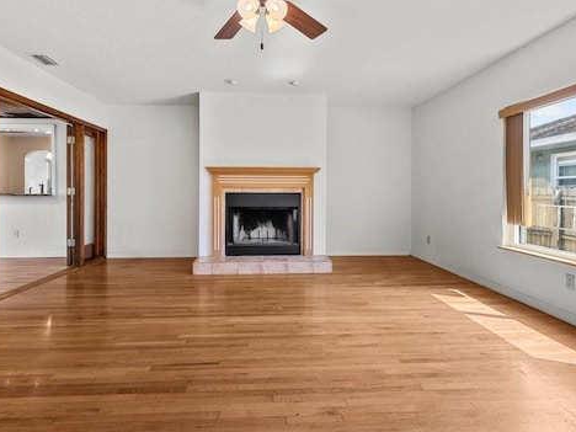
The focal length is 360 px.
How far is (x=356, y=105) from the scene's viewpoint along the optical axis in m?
5.79

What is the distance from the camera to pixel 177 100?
5.39m

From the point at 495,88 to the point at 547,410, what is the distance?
3.27m

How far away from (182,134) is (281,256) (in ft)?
8.53

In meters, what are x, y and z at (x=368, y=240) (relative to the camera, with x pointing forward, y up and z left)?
(6.13, -0.41, -1.37)

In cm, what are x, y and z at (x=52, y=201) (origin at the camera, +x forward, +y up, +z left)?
(587, 25, 390)

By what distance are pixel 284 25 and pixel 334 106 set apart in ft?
10.00

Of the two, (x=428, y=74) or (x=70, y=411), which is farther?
(x=428, y=74)

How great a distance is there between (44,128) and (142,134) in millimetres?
1634

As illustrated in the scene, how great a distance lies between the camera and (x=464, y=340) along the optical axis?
263 centimetres

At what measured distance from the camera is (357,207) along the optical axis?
19.9ft

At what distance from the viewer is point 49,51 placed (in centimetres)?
345

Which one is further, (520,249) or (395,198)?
(395,198)

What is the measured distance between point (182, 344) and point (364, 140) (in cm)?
457

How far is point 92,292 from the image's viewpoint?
12.7 ft

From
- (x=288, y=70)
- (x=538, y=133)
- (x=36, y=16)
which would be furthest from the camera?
(x=288, y=70)

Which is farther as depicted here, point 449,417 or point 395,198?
point 395,198

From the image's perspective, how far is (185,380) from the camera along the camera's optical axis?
2.03m

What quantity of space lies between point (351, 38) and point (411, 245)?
3.91 meters

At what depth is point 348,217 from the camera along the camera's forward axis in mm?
6071

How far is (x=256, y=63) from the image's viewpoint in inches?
151

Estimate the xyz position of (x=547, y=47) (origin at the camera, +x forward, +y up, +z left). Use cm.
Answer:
(312, 148, -227)

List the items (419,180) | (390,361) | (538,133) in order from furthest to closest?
(419,180)
(538,133)
(390,361)
